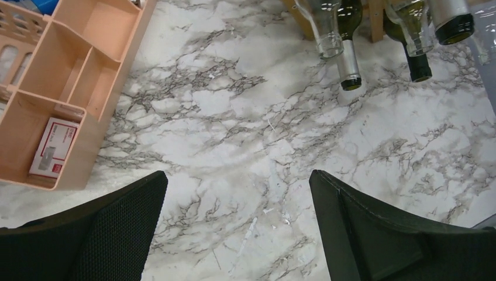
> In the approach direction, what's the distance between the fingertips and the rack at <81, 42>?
18.9 centimetres.
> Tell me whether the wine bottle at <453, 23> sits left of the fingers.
Nope.
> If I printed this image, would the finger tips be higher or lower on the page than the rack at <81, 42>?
Lower.
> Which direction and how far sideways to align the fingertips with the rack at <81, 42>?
18.2 centimetres left.
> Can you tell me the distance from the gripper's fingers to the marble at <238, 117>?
25.3 centimetres.
